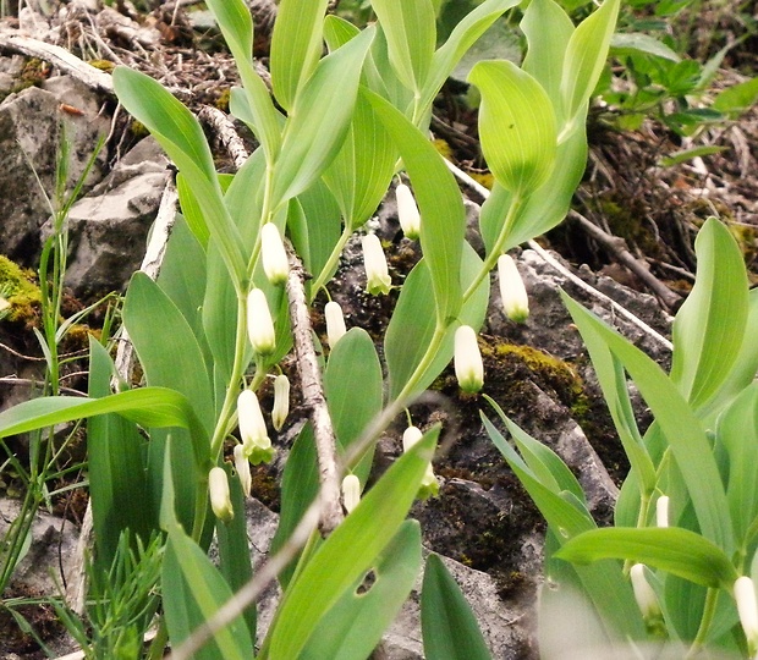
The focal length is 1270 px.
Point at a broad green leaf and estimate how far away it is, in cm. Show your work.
Location: (671, 428)
Edge pixels: (564, 293), (732, 548)
Size in the image = √((732 − 564)² + (548 − 293)²) = 305 px
Real size ≈ 7.7 cm
Distance = focal length × real size ÷ size in the image = 1270 × 7.7 ÷ 305 = 32.1 cm
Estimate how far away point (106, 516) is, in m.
0.365
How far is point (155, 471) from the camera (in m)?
0.373
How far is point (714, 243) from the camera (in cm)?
33.7
